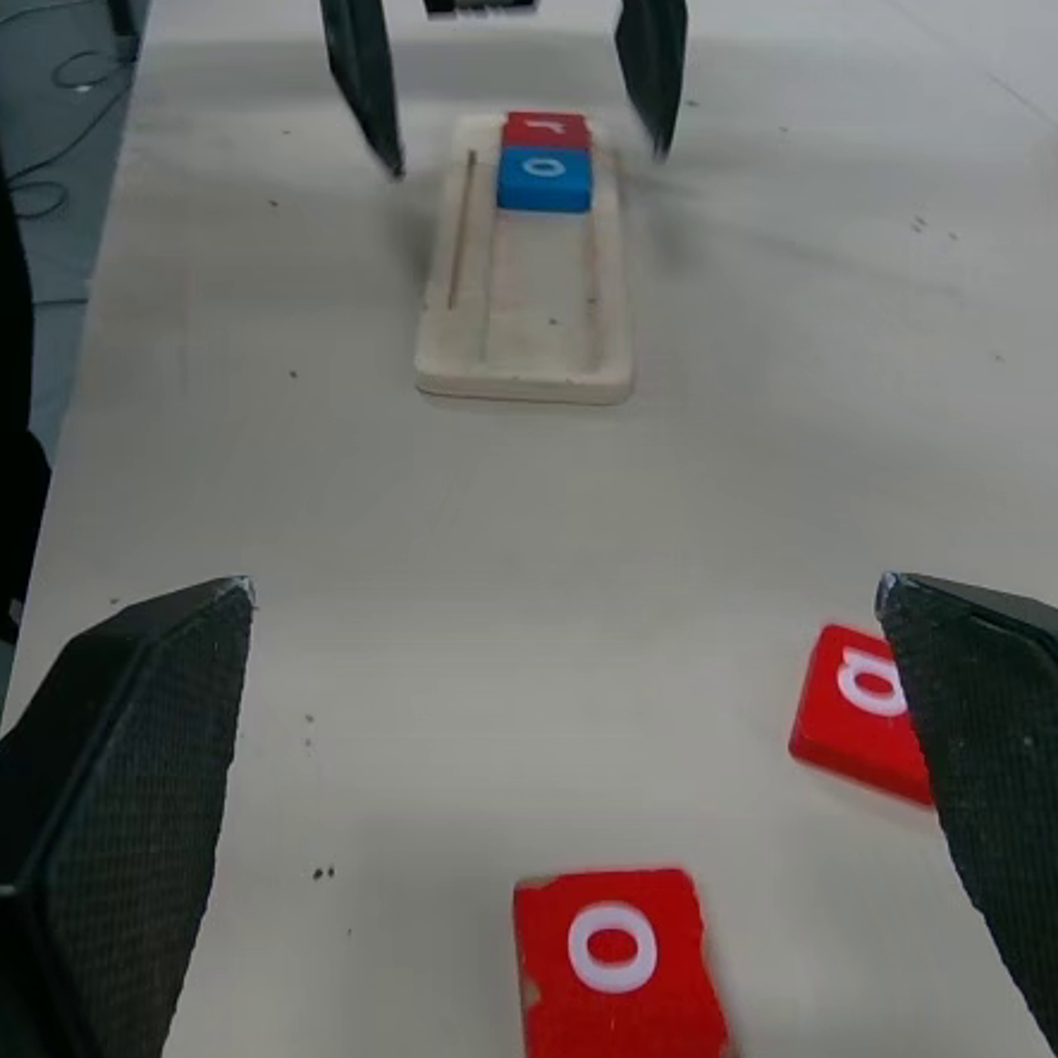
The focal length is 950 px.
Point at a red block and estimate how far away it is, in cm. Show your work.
Pixel: (619, 999)
Opposite edges: (522, 987), (707, 970)
Size in pixels = √((707 − 522)² + (987 − 970)²) = 186 px
Physical size ≈ 2.9 cm
Depth = focal length × physical size ÷ size in pixels = 950 × 2.9 ÷ 186 = 14.8 cm
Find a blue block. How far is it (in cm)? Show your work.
Pixel: (545, 180)
Opposite edges: (500, 177), (591, 182)
Size in pixels = √((591 − 500)² + (182 − 177)²) = 91 px
Physical size ≈ 3.1 cm
Depth = focal length × physical size ÷ size in pixels = 950 × 3.1 ÷ 91 = 32.4 cm
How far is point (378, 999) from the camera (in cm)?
14.6
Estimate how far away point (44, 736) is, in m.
0.07
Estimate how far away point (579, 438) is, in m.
0.24
